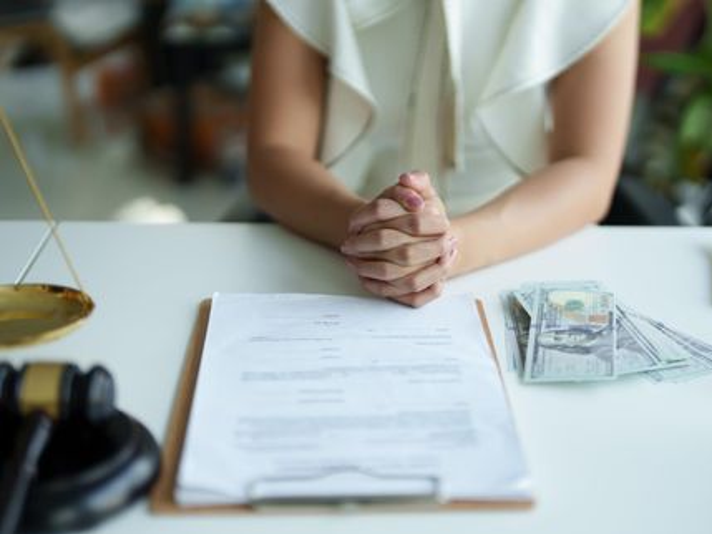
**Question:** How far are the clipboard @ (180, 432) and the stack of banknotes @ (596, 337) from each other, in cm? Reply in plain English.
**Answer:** Best guess: 31.5 cm.

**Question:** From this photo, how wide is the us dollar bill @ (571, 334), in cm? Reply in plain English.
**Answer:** roughly 6.6 cm

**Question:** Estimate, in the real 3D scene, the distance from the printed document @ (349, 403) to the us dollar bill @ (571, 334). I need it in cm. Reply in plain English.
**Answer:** Around 19.4 cm, point to point.

